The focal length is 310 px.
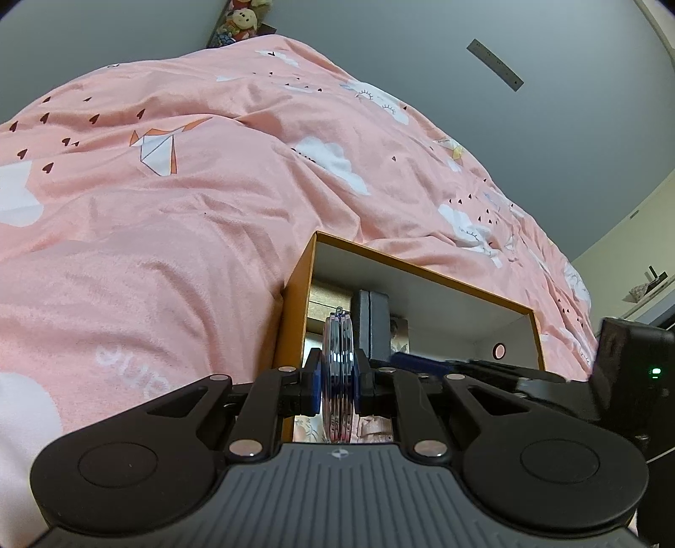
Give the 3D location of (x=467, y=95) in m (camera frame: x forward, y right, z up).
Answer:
(1.626, 0.818, 1.192)

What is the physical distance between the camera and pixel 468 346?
0.423 m

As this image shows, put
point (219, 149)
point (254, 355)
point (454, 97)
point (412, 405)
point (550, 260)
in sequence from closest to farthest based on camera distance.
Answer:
point (412, 405)
point (254, 355)
point (219, 149)
point (550, 260)
point (454, 97)

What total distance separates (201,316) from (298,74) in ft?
2.559

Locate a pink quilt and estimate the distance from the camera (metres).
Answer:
[168,210], 0.235 metres

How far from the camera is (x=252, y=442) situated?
0.062 meters

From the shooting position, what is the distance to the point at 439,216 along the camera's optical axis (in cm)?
59.0

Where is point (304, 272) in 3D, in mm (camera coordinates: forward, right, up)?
(257, -28, 8)

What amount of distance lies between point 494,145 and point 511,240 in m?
1.344

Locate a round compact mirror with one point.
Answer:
(337, 358)

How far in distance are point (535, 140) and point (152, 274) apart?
91.44 inches

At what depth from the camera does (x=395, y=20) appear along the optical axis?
4.544 feet

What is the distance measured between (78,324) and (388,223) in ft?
1.414

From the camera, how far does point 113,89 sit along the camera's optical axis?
289 mm

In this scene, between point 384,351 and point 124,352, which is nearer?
point 124,352

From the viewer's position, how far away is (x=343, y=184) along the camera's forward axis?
17.81 inches

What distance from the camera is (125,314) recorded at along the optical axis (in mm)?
141

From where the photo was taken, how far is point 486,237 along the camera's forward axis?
0.706 meters

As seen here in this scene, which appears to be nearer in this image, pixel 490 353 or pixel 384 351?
pixel 384 351
